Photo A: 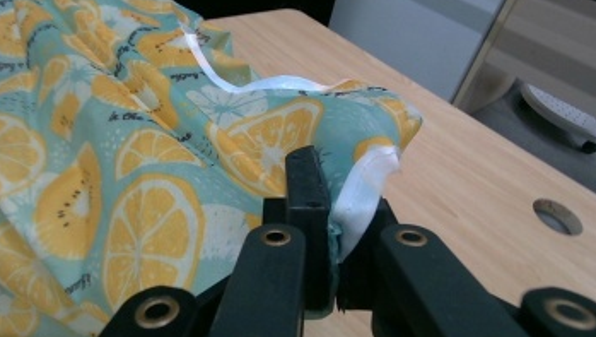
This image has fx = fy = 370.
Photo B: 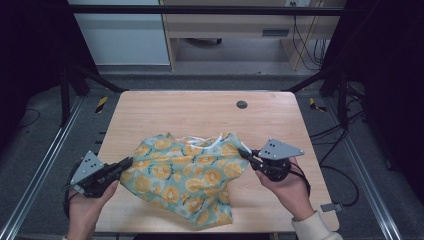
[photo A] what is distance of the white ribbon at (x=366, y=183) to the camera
approx. 3.4 in
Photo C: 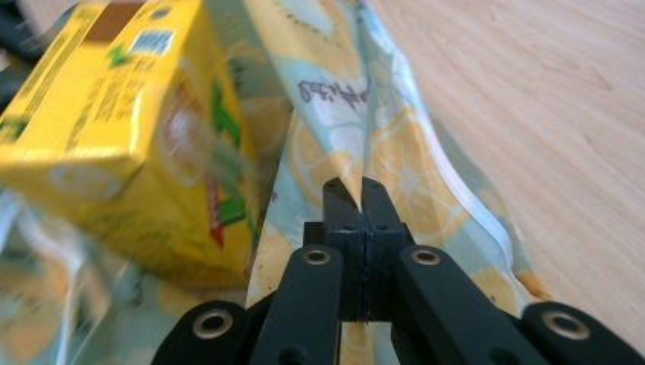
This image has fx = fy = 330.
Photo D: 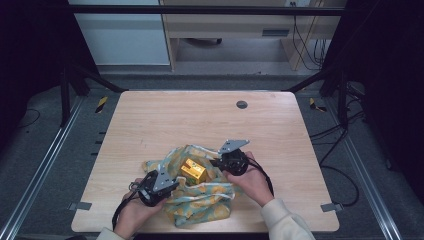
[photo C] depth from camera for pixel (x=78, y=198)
approx. 3.3 in
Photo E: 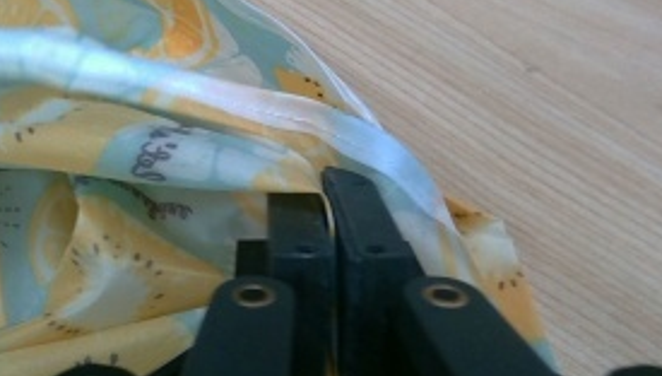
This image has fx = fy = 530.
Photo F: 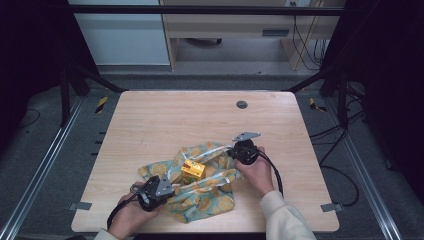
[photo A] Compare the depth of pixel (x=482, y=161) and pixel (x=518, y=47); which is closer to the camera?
pixel (x=482, y=161)
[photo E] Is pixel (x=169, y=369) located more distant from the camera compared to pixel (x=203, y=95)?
no
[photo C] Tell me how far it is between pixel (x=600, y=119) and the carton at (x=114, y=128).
approx. 10.2 in
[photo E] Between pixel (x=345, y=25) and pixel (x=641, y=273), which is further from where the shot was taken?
pixel (x=345, y=25)
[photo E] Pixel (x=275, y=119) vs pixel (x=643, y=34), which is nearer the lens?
pixel (x=275, y=119)
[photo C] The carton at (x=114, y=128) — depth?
approx. 3.0 in
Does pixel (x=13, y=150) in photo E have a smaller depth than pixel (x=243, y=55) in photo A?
yes
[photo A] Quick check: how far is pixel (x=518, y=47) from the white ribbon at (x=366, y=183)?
approx. 58.3 in
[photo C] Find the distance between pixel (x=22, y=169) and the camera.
approx. 2.9 in
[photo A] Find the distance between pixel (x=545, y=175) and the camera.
approx. 17.8 in
